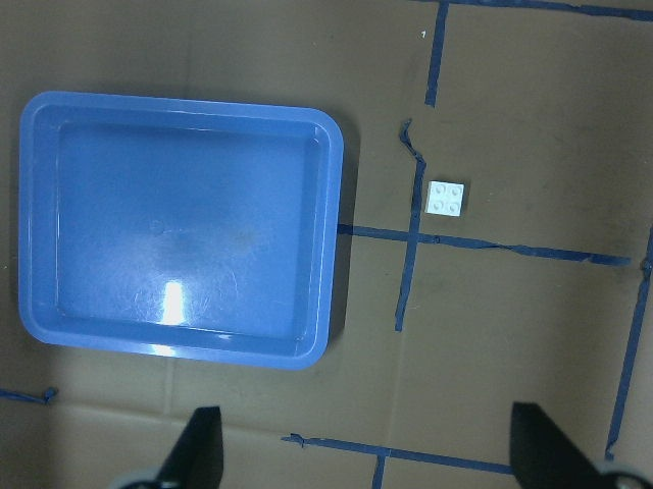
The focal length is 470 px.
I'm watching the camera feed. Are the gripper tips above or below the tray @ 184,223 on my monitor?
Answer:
Below
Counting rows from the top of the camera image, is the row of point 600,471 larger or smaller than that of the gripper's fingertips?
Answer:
Larger
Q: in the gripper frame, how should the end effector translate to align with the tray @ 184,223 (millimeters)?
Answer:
Left by 170 millimeters / up by 48 millimeters
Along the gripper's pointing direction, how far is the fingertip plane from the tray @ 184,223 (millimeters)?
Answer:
Approx. 358 millimeters
